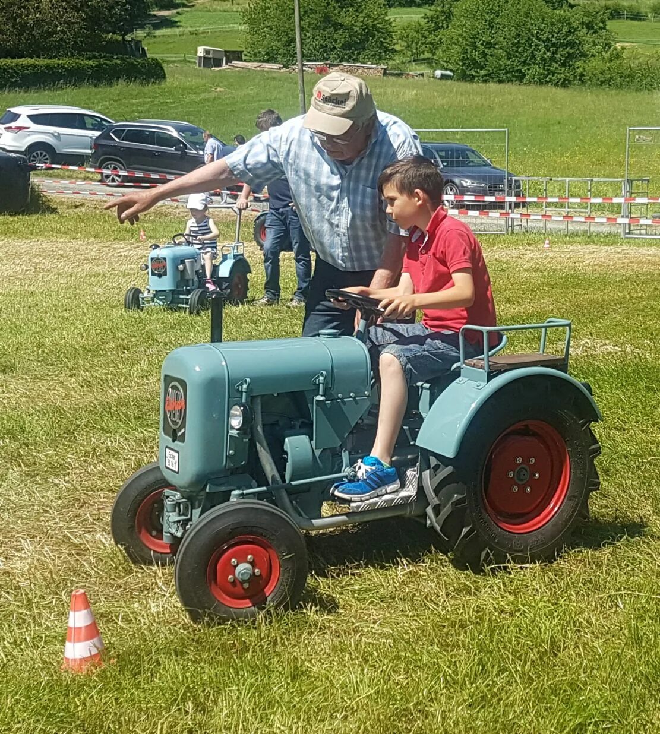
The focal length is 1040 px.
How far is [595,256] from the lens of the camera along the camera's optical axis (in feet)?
52.2

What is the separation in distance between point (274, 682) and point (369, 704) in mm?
332

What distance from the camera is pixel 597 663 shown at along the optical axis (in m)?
3.51

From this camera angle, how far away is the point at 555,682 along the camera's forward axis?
339 cm

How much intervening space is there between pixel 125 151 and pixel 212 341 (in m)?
22.9

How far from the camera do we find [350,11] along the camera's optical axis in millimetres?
75250

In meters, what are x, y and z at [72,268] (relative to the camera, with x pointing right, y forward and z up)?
(-3.68, 14.93, 1.41)

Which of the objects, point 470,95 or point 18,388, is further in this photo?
point 470,95

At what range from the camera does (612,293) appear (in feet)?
39.3

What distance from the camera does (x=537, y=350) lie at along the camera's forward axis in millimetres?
8531

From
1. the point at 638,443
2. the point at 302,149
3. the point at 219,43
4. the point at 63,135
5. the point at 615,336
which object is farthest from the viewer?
the point at 219,43

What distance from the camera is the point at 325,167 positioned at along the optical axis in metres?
4.68

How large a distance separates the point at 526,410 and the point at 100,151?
918 inches

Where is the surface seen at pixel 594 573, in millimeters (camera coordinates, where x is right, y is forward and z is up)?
(1091, 4305, -850)

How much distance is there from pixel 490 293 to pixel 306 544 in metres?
1.35

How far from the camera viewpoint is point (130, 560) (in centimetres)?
454

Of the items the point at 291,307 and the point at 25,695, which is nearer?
the point at 25,695

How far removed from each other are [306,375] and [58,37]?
54.9 m

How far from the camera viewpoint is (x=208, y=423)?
4.00m

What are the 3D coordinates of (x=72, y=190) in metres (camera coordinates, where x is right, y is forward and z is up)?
(-5.83, 23.64, 4.00)

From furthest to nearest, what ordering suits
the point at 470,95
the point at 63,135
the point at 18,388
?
the point at 470,95 > the point at 63,135 > the point at 18,388

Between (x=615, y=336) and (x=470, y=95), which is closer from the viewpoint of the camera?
(x=615, y=336)

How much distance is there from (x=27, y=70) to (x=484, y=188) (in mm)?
32487
